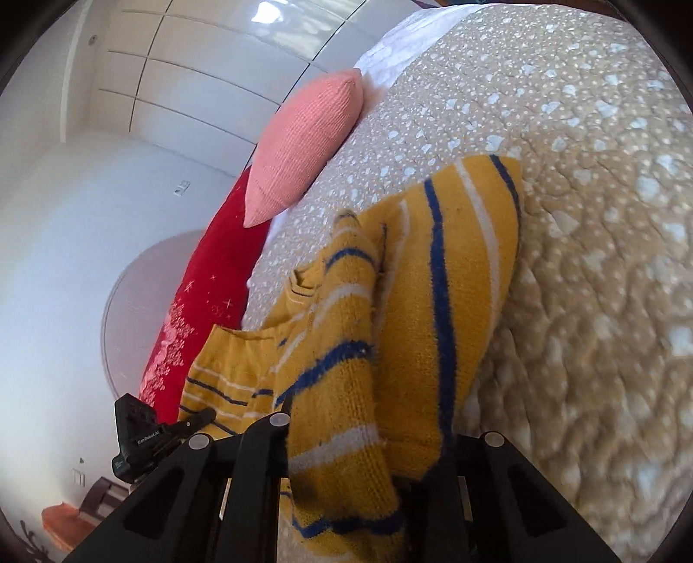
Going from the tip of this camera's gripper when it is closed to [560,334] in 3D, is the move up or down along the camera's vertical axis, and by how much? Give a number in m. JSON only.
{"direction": "up", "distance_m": 0.020}

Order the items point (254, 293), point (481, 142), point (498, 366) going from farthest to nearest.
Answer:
point (254, 293) → point (481, 142) → point (498, 366)

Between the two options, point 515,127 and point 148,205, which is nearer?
point 515,127

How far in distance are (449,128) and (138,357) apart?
1656 mm

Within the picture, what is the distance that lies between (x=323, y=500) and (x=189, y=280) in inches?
30.36

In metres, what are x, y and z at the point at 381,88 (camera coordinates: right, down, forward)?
(0.085, -0.448, 0.436)

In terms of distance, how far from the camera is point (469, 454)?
0.214ft

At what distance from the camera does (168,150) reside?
72.54 inches

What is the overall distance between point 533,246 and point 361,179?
26.4cm

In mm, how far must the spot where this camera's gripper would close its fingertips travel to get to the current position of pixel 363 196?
239

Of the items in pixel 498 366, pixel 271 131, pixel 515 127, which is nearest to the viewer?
pixel 498 366

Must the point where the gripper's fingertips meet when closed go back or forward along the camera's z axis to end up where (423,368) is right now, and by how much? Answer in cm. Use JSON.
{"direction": "back", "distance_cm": 4.7}

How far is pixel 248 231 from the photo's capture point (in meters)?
0.817

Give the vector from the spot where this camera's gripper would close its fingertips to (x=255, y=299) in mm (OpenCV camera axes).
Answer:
(-203, -31, 475)

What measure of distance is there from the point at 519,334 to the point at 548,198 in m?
0.078

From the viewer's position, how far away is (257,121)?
1751 mm

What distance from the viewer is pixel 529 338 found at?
0.103 metres

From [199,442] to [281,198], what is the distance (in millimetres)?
568

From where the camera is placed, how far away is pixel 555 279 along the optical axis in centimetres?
9.7

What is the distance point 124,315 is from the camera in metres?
1.184

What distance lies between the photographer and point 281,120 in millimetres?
467

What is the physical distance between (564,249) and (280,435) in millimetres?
147

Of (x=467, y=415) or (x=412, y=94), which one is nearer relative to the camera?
(x=467, y=415)

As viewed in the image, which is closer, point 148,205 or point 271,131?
point 271,131

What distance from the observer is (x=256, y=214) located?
1.922 ft

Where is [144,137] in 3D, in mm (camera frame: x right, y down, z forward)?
(-1884, -1534, 1664)

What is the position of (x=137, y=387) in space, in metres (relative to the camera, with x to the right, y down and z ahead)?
(-1.126, 0.495, 1.088)
